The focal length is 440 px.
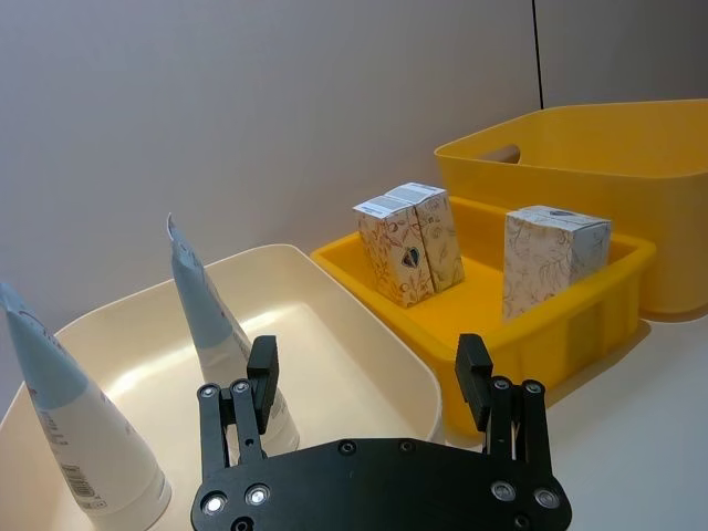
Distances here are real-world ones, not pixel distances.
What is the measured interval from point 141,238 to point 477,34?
44.0 centimetres

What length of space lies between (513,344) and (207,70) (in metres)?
0.366

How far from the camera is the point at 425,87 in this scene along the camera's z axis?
0.503 metres

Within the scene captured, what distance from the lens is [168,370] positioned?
0.446 meters

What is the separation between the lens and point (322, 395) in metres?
0.352

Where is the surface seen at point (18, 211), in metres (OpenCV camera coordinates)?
(-0.300, -0.050, 0.386)

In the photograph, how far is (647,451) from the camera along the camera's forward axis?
241 mm

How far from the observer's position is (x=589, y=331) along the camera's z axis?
0.946ft

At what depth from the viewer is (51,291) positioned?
0.414 meters

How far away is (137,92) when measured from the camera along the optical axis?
39.5 cm

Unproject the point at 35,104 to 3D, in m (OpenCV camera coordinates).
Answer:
(-0.271, -0.140, 0.369)

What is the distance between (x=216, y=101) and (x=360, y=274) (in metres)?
0.224

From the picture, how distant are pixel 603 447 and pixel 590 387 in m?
0.049

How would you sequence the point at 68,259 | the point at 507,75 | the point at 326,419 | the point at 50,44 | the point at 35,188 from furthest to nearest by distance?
the point at 507,75 → the point at 68,259 → the point at 35,188 → the point at 50,44 → the point at 326,419

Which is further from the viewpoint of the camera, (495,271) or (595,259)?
(495,271)

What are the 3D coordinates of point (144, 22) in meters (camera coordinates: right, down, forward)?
(-0.185, -0.217, 0.381)

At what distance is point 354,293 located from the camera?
0.344m

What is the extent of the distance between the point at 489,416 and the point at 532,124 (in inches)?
20.10

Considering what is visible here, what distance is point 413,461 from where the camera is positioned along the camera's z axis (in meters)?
0.121

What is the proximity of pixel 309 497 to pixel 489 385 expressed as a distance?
7.8cm

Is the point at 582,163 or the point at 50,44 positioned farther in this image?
the point at 582,163

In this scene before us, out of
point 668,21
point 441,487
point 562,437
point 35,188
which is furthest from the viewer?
point 668,21

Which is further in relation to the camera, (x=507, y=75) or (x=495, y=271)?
(x=507, y=75)
